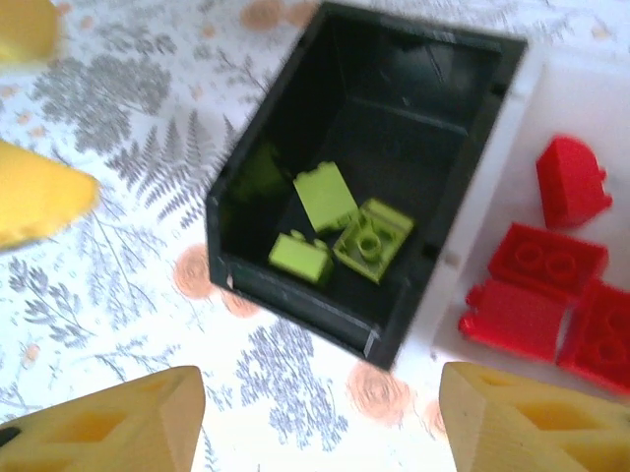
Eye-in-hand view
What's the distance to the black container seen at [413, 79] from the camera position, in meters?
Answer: The camera is 0.242 m from the black container seen at [413, 79].
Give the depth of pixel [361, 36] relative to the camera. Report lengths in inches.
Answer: 9.0 in or so.
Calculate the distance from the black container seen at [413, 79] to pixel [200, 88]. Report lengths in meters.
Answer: Just about 0.187 m.
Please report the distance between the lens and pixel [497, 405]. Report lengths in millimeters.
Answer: Close to 68 mm.
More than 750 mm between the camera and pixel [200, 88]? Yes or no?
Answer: No
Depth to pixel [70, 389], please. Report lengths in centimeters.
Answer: Approximately 26.6 cm.
